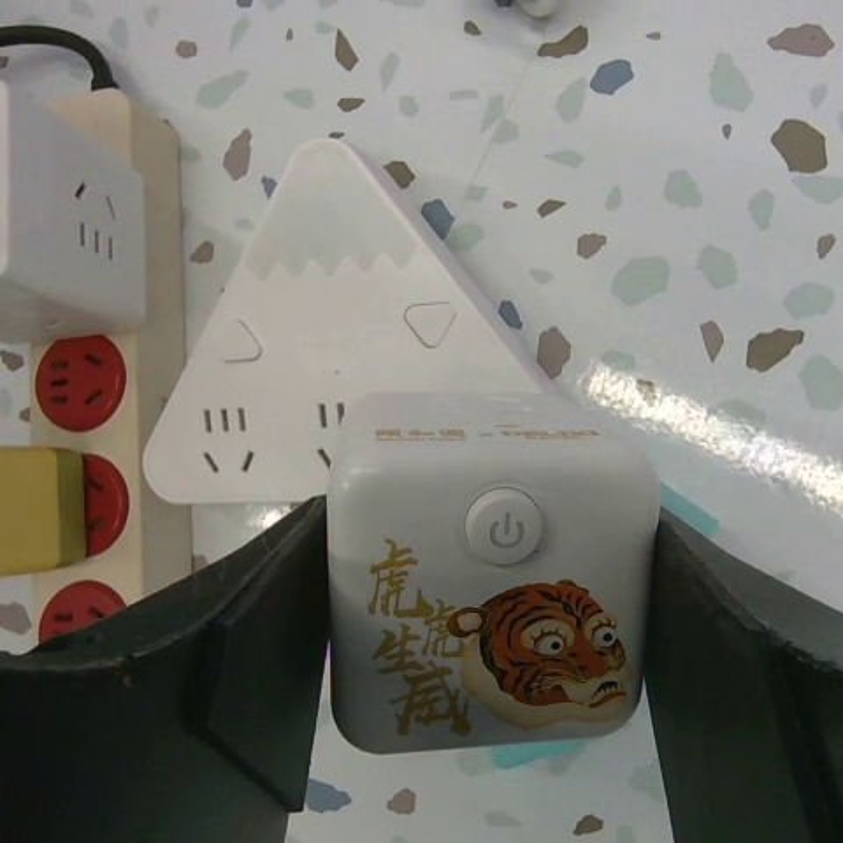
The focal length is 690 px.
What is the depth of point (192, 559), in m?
0.27
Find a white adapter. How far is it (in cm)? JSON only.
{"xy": [30, 229], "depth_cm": 19.4}
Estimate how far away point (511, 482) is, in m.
0.11
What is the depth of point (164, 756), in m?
0.07
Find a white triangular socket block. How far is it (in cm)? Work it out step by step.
Pixel: (346, 302)
Edges: (149, 483), (446, 250)
Apparent size = √((446 - 149)² + (483 - 250)²) = 377 px
Real size ≈ 13.0 cm
Depth = focal length × real size / apparent size = 690 × 13.0 / 377 = 23.8 cm
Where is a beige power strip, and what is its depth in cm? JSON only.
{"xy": [148, 557], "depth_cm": 24.1}
